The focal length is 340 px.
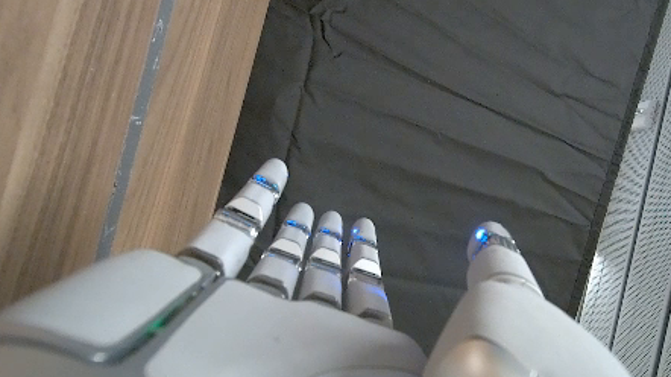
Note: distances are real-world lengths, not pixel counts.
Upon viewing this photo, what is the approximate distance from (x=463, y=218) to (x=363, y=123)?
11.25 inches

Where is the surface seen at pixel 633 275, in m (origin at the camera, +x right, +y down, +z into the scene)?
(1.275, 0.340, 1.246)

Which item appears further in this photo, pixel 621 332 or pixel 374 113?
pixel 621 332

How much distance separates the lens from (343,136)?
646 millimetres

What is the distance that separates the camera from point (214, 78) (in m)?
0.39

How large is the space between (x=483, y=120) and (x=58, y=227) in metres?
0.70

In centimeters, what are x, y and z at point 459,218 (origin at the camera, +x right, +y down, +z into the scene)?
(27.0, 5.9, 69.5)

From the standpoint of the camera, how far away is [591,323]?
137.0 cm

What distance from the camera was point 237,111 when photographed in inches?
19.43

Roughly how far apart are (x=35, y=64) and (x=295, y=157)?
459mm

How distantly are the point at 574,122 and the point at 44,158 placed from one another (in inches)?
35.58

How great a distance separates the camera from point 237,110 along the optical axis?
0.49 metres

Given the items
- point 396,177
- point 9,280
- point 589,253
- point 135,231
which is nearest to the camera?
point 9,280

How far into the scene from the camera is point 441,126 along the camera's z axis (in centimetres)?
68.8

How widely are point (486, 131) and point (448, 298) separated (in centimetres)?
34.8

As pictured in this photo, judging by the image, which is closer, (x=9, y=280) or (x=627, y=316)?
(x=9, y=280)

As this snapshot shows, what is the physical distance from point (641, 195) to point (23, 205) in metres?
1.88

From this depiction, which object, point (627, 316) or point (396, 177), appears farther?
point (627, 316)

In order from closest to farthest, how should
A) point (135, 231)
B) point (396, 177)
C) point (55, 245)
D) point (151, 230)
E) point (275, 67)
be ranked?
point (55, 245), point (135, 231), point (151, 230), point (275, 67), point (396, 177)

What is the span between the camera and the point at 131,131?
0.843 feet

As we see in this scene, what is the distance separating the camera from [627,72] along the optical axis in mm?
745

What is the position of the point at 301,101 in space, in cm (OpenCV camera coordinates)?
(-5.5, -14.2, 62.8)

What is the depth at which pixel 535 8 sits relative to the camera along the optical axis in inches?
28.67
